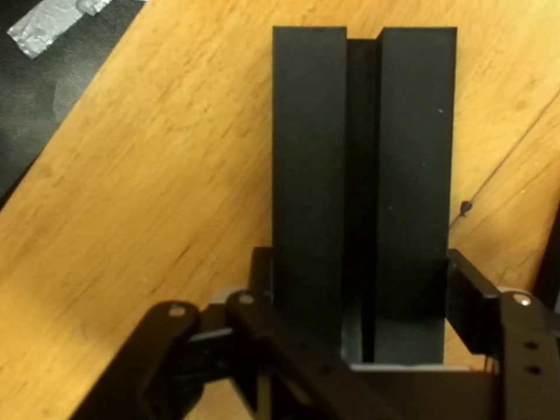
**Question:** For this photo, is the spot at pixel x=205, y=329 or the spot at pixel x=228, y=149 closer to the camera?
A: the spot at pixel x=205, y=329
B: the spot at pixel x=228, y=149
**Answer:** A

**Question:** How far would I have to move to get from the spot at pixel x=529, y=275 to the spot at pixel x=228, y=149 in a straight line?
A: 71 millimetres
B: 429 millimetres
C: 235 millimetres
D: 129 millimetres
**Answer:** D

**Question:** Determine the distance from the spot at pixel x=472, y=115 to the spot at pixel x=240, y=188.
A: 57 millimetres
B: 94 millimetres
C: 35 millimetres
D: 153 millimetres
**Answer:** B

